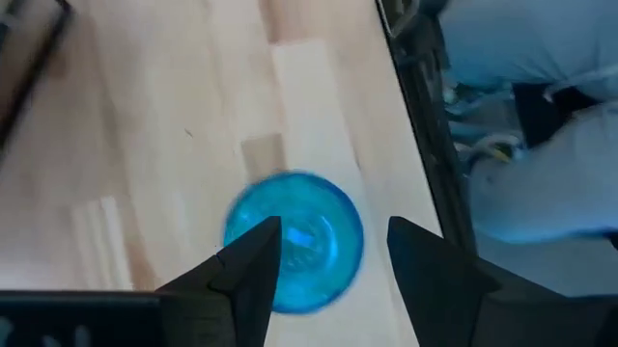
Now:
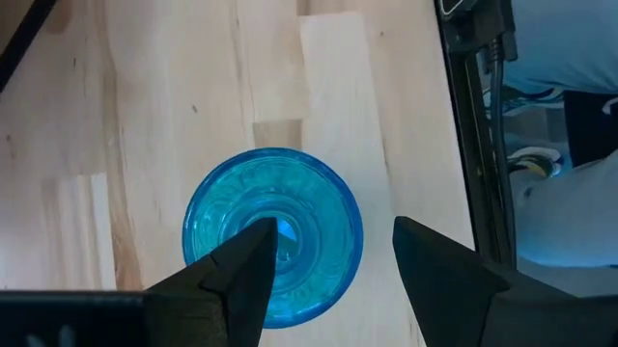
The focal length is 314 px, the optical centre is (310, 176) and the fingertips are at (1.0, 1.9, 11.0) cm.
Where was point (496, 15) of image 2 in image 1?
[430, 35]
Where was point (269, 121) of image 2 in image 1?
[256, 138]
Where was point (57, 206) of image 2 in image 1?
[74, 228]
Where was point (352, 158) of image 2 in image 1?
[329, 162]
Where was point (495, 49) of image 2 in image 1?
[433, 61]
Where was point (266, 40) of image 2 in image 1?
[244, 68]
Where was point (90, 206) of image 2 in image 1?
[103, 226]
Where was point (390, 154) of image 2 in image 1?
[360, 154]
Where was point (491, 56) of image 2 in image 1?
[430, 67]
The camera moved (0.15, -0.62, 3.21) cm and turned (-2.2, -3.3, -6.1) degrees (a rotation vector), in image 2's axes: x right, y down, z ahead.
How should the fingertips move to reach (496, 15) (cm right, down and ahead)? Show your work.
Match in image 1: (430, 35)
Lens distortion: small
Corrected for the turn = (430, 35) rotated by (2.2, 3.3, 6.1) degrees = (469, 32)
Shift in x = 469 − 496 = -27 px
Pixels from centre = 469 − 310 = 159 px
Depth = (focal length × move right − pixels from centre × move ahead) ÷ shift = (314 × 0.15 − 159 × 3.21) ÷ (-27) = (47.1 − 510.39) ÷ (-27) = -463.29 ÷ (-27) = 17.2 cm
Right of the camera ≈ 10.4 cm
Down from the camera ≈ -9.0 cm
From the fingertips = (right, down, depth) − fingertips = (10.4, -9.0, 17.2) − (1.0, 1.9, 11.0) = (9.4, -10.9, 6.2) cm
Between the fingers? no
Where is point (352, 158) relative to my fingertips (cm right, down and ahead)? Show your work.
Match in image 1: (329, 162)
Lens distortion: small
Corrected for the turn = (329, 162) rotated by (2.2, 3.3, 6.1) degrees = (349, 153)
Shift in y = 153 − 158 = -5 px, too small to triangulate
Estimated depth ≈ 19.2 cm
Right of the camera = (x − centre x) × depth ÷ focal length = (352 − 310) × 19.2 ÷ 314 = 2.6 cm
Down from the camera = (y − centre y) × depth ÷ focal length = (158 − 176) × 19.2 ÷ 314 = -1.1 cm
From the fingertips = (right, down, depth) − fingertips = (2.6, -1.1, 19.2) − (1.0, 1.9, 11.0) = (1.6, -3.0, 8.2) cm
Between the fingers? no
